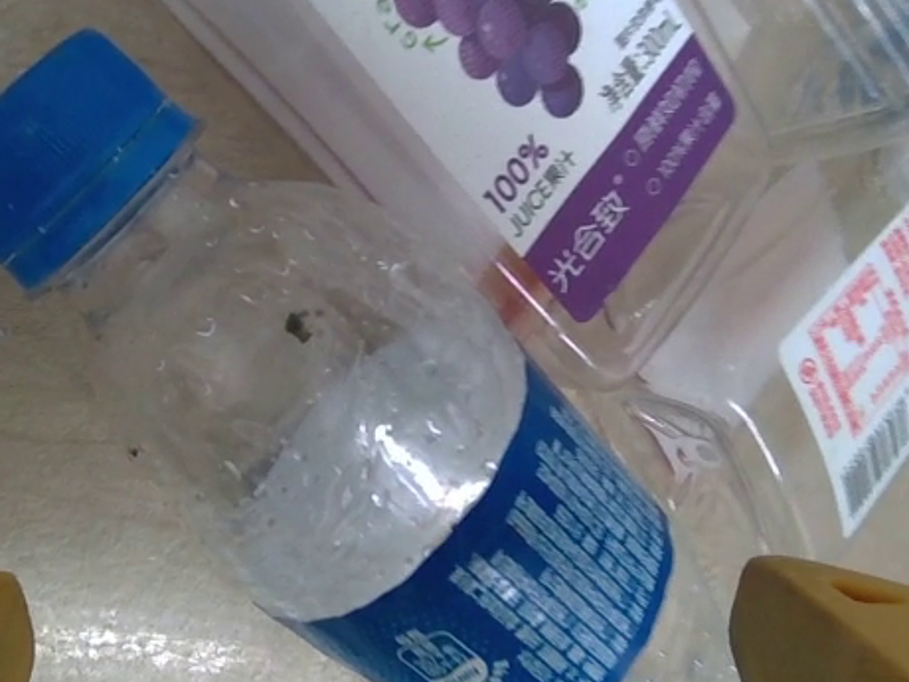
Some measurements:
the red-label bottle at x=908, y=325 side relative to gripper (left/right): Right.
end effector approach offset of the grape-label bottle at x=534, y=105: 0.051 meters.
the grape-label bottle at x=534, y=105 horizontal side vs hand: Right.
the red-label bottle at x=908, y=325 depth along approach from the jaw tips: 0.082 meters.
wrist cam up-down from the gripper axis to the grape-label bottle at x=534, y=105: 0.050 meters up.
